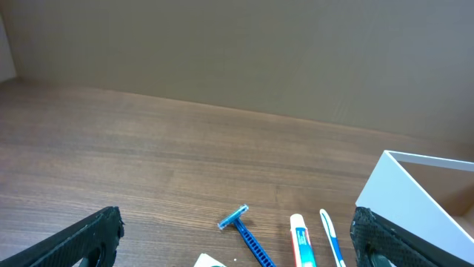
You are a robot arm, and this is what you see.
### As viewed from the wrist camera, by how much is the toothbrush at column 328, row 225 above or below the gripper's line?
173 mm down.

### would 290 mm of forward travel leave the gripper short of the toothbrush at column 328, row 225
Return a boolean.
False

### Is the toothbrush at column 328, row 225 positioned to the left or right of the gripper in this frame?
Right.

